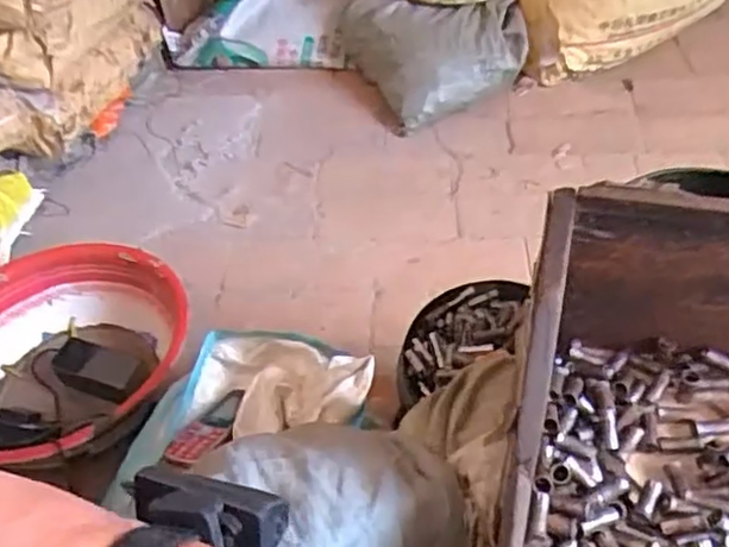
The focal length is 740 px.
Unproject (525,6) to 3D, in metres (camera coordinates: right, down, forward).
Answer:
(0.338, -0.563, 1.572)

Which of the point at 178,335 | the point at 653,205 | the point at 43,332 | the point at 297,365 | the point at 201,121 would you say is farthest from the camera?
the point at 201,121

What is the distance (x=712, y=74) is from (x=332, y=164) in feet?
2.79

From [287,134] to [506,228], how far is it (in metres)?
0.55

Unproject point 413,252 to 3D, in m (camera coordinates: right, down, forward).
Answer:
(0.081, -0.035, 1.243)

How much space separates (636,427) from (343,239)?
2.742ft

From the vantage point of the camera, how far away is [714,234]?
0.45 m

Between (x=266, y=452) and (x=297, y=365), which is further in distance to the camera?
(x=297, y=365)

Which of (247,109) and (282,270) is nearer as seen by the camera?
(282,270)

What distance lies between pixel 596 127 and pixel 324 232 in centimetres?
61.4

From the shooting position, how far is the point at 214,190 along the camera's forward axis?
4.371 ft

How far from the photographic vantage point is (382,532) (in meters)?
0.42

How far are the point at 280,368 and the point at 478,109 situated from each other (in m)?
0.88

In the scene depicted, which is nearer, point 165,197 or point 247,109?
point 165,197

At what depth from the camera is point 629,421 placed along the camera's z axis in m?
0.48

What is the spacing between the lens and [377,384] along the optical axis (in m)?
1.01

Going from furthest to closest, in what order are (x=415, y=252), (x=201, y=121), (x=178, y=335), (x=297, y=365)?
(x=201, y=121)
(x=415, y=252)
(x=178, y=335)
(x=297, y=365)

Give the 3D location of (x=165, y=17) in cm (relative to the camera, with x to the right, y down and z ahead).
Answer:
(-43.1, -55.6, 160.4)

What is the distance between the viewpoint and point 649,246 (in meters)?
0.47

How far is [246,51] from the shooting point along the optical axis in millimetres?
1598

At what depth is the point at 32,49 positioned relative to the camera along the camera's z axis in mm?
1201

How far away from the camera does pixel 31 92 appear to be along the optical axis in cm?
123.3

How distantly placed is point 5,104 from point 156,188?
296mm
